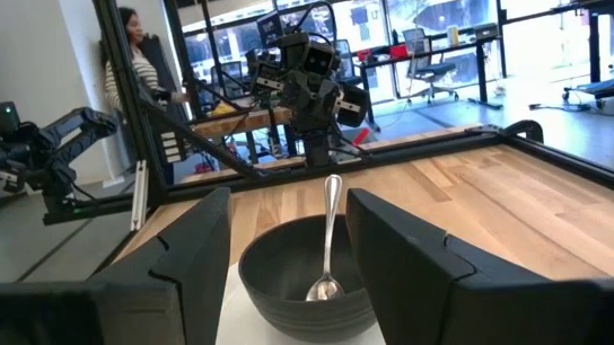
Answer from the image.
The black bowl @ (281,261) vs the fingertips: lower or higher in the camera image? lower
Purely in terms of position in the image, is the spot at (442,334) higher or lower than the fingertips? lower
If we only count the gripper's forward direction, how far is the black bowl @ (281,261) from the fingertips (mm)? about 229 millimeters
